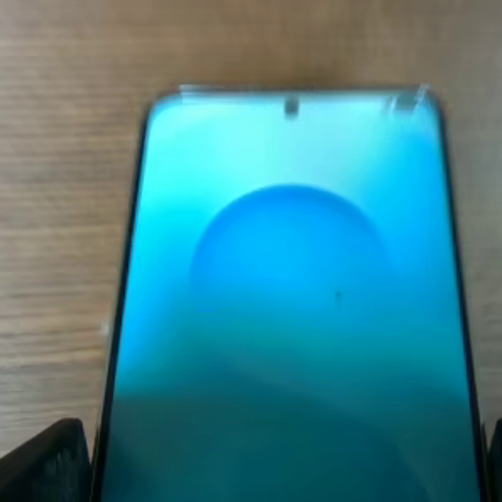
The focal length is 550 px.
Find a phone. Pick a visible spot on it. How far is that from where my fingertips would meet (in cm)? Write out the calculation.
Where the fingertips would meet: at (286, 447), depth ~ 9.5 cm
Phone: at (288, 440), depth ~ 9.4 cm
Forward = object depth - fingertip depth = 9.4 - 9.5 = -0.1 cm
Right of the fingertips ~ 0.0 cm
Down from the fingertips ~ -0.2 cm
Total distance = sqrt(forward**2 + right**2 + down**2) = sqrt((-0.1)**2 + 0.0**2 + (-0.2)**2) = 0.2 cm
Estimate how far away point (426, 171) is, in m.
0.116
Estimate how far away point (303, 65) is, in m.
0.136
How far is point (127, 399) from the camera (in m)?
0.095
